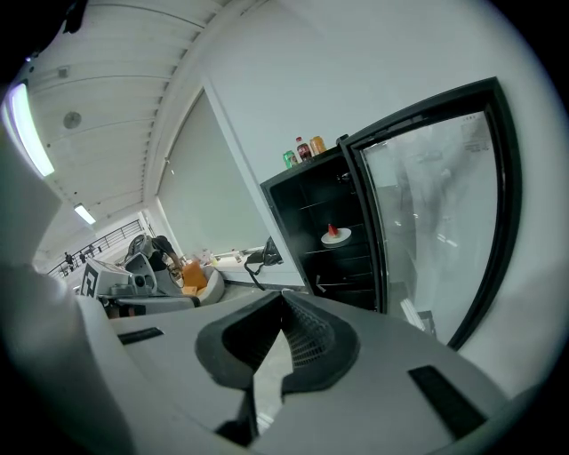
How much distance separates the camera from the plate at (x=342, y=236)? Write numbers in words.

Sixty-three centimetres.

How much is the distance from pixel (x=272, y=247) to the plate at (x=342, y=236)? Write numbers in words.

Eighty-two centimetres.

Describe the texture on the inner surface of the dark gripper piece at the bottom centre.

It has a fine ribbed or grid-like texture.

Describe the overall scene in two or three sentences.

A wide fisheye view shows a bright room with white walls and a high ceiling, with a gripper at the bottom of the frame. On the right, a black mini fridge stands with its glass door open, a plate with something red on it inside, and drink containers on top. Various equipment and orange-brown items are cluttered in the background on the left.

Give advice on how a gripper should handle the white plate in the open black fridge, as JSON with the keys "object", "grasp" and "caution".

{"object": "white plate", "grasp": "pinch the rim from the front and keep the plate level", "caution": "move slowly so the red item on top does not slide off, and avoid hitting the shelves or the open door"}

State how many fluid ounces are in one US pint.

16 US fluid ounces

